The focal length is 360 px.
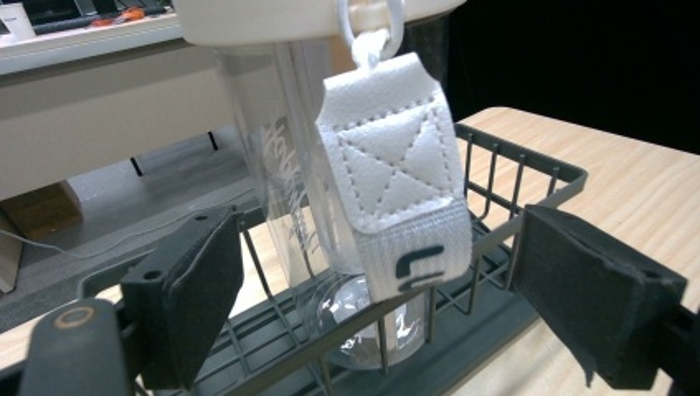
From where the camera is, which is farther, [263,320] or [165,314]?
[263,320]

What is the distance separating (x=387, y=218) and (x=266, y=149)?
0.051m

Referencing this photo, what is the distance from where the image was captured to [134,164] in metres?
1.885

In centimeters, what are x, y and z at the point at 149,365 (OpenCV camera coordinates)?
(-3.8, 3.2, 6.7)

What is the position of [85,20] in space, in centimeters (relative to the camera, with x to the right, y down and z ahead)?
(-96.1, -64.5, 128.8)

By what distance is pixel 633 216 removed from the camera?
307 mm

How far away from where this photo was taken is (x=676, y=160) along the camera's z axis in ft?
1.210

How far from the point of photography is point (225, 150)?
6.596 ft

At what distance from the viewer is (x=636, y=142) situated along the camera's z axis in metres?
0.406

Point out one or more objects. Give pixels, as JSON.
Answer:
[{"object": "dark wire rack", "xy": [529, 177]}, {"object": "clear plastic bottle", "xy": [331, 240]}]

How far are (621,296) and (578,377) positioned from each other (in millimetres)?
182

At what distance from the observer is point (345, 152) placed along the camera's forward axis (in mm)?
71

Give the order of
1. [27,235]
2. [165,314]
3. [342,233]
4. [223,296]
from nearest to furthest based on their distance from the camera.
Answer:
[165,314] → [223,296] → [342,233] → [27,235]

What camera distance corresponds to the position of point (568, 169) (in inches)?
7.39

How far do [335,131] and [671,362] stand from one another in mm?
71

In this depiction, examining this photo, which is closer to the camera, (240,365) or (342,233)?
(342,233)

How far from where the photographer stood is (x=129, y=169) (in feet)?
6.405

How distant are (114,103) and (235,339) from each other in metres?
1.355
